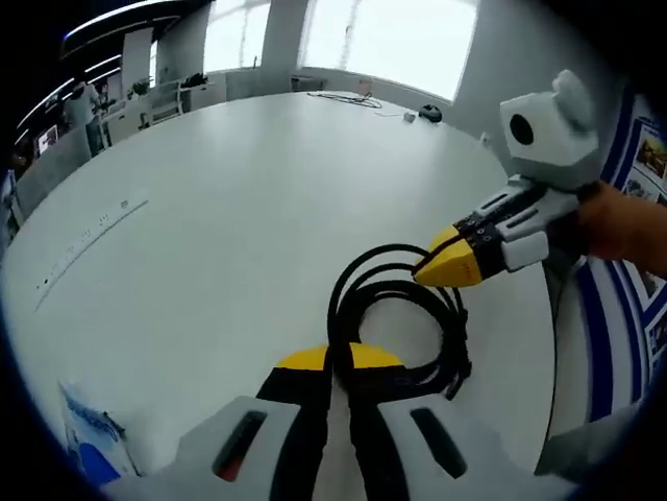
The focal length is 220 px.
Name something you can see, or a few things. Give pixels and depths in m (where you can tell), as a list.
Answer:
- coiled black cable (401, 313)
- white counter (240, 198): 0.243 m

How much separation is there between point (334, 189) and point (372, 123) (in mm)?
484

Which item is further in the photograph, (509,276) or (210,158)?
(210,158)

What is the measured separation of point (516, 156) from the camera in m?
0.116

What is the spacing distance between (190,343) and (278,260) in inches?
4.15

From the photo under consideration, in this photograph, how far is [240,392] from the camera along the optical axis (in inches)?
4.26

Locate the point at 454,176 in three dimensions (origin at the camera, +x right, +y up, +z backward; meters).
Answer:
(0.259, 0.161, -0.427)

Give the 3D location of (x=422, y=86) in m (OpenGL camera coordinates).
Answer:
(0.747, 1.461, -1.475)

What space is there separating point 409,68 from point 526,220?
2.147 m

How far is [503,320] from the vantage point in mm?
178

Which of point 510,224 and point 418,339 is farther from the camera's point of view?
point 418,339

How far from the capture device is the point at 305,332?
0.149 meters

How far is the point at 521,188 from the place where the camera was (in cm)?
12.3

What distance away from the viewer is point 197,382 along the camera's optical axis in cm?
10.4

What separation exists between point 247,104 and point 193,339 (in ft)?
2.816

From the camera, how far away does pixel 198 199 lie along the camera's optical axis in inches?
9.07

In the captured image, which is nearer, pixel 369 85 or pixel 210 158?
pixel 210 158

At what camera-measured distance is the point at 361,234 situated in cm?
23.3
